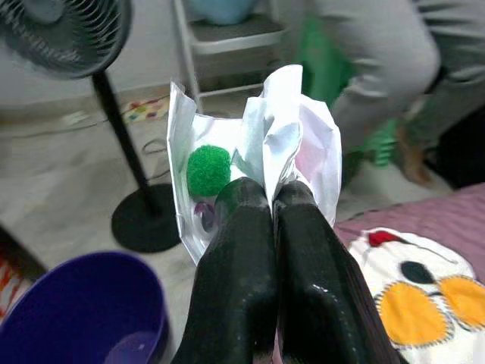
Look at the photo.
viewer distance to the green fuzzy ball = 11 cm
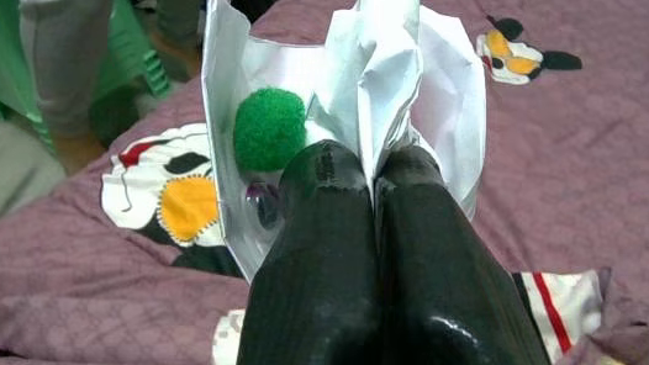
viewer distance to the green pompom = 11 cm
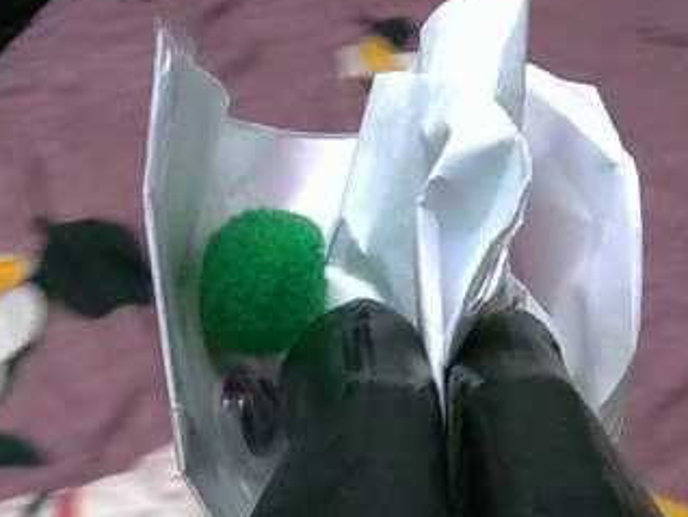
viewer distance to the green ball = 10 cm
